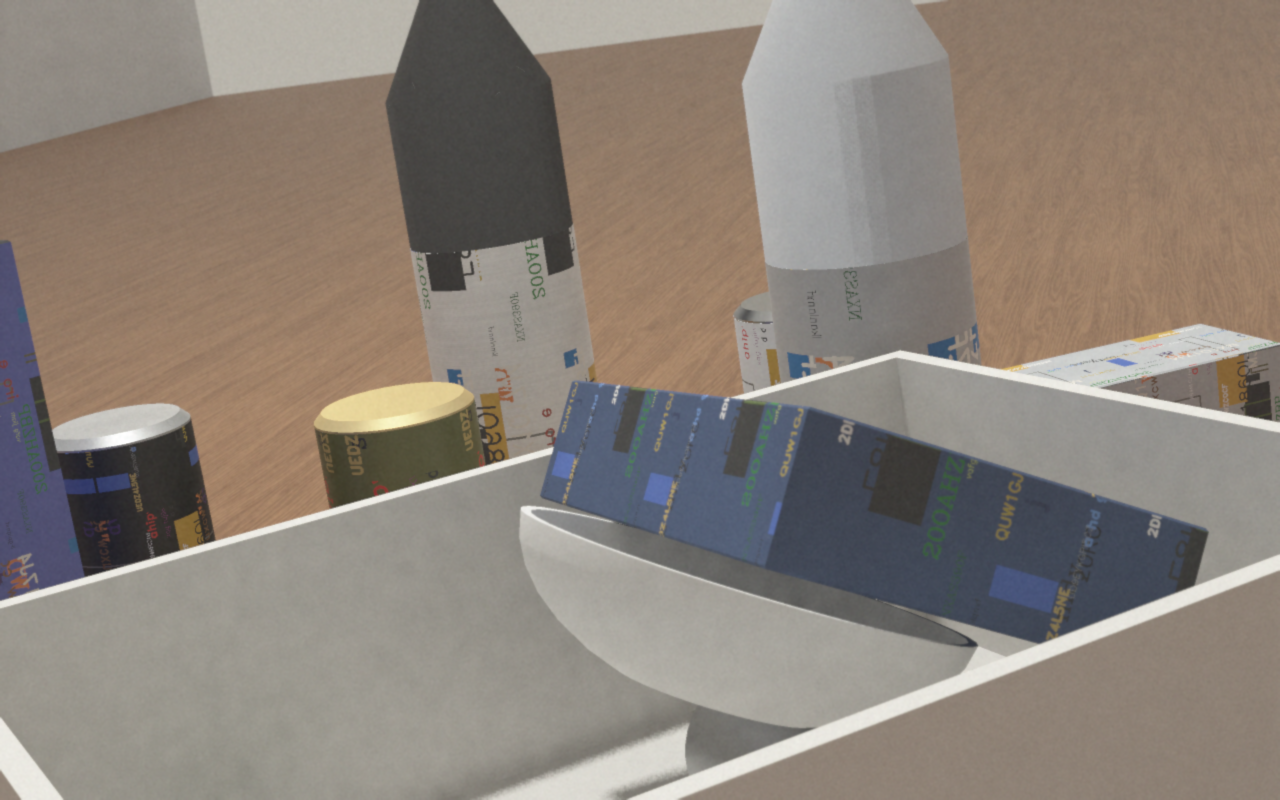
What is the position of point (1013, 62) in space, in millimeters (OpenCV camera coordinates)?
(606, -547, 3230)

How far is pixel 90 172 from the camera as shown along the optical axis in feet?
12.254

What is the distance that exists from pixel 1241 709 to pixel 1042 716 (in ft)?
0.221

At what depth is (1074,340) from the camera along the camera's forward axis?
1308 millimetres

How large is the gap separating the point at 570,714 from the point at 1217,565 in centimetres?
24.6

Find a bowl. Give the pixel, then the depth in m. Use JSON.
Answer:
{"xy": [729, 626], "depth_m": 0.512}

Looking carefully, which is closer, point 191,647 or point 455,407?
point 191,647

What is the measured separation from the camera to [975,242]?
5.600ft

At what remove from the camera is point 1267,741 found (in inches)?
20.57

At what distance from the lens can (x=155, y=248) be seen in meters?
2.479

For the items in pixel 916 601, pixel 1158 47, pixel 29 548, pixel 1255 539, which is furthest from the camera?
pixel 1158 47

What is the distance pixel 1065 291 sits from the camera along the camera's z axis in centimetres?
146.1

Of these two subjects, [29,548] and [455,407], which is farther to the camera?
[455,407]

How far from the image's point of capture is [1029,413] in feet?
2.436

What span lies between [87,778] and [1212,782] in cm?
36.9

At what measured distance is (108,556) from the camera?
2.886 ft

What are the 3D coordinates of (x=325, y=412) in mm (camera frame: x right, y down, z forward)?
(-144, 6, 909)

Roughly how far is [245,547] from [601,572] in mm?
204
